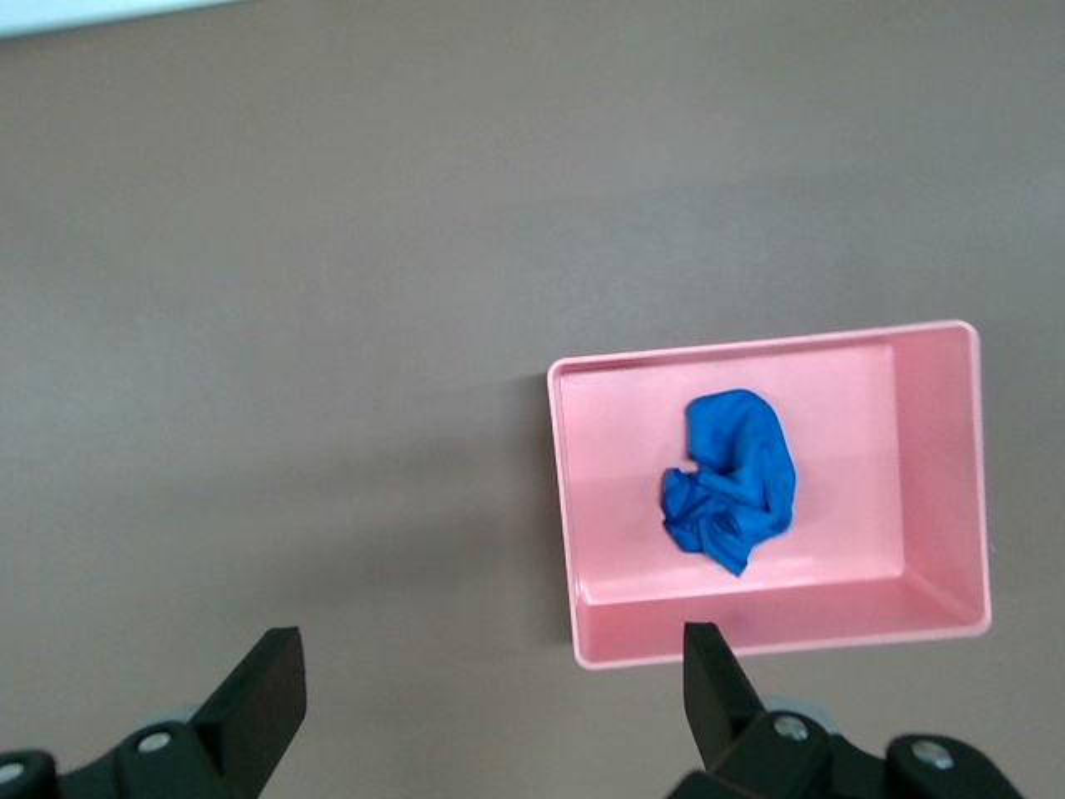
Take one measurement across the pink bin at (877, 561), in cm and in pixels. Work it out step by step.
True size ≈ 25.8 cm
Opposite edges: (761, 342), (791, 650)
Size in pixels = √((791 - 761)² + (650 - 342)²) = 309 px
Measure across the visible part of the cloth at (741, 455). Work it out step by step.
True size ≈ 14.6 cm
Opposite edges: (709, 555), (760, 399)
Size in pixels = √((760 - 709)² + (555 - 399)²) = 164 px
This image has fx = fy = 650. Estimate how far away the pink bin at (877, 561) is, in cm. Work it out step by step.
Distance = focal length · true size / size in pixels = 650 · 25.8 / 309 = 54.3 cm
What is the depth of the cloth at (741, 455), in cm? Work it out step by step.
Distance = focal length · true size / size in pixels = 650 · 14.6 / 164 = 57.9 cm
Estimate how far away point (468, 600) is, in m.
0.596
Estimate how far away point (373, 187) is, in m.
0.567
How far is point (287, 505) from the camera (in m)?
0.591
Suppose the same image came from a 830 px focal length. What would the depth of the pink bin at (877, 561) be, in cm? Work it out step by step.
Distance = focal length · true size / size in pixels = 830 · 25.8 / 309 = 69.3 cm
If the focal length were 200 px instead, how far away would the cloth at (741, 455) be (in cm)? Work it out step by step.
Distance = focal length · true size / size in pixels = 200 · 14.6 / 164 = 17.8 cm
